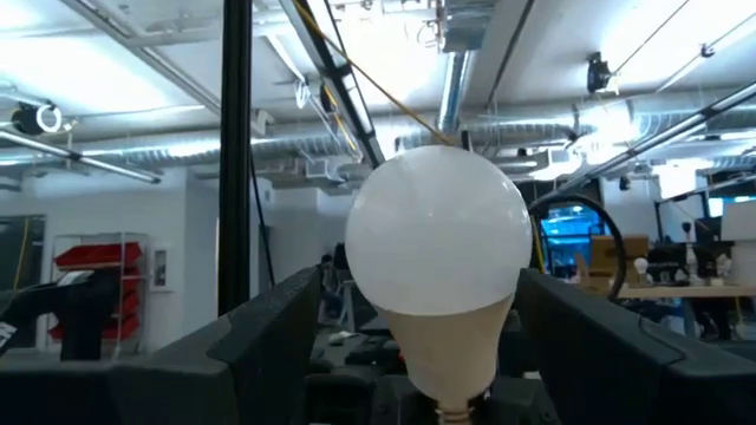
Q: The dome at 437,236 — depth?
1. 7 inches
2. 5 inches
3. 10 inches
A: 2.
